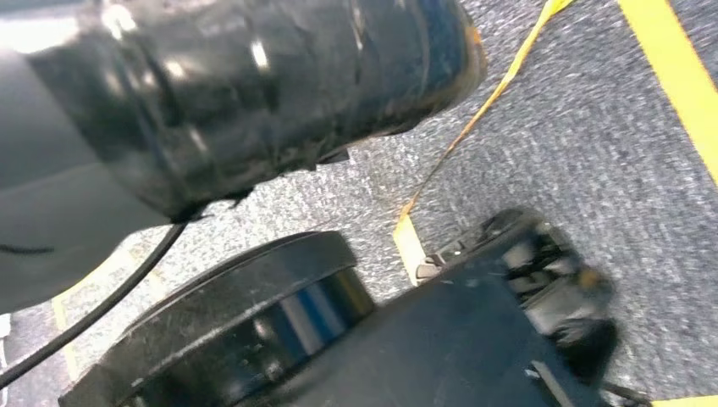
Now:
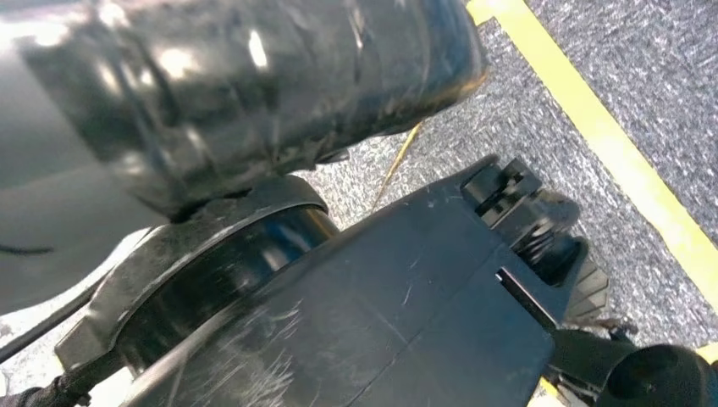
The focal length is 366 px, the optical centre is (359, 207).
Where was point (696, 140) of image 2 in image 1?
out of view
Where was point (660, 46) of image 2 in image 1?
out of view
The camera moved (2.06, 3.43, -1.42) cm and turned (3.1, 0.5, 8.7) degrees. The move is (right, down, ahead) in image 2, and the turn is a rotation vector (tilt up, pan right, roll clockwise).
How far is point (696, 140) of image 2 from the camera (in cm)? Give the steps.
Same point in image 1: out of view, so can't triangulate
Depth by eye ≈ 45.3 cm
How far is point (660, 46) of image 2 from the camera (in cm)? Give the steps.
Same point in image 1: out of view, so can't triangulate
Depth by eye ≈ 46.0 cm
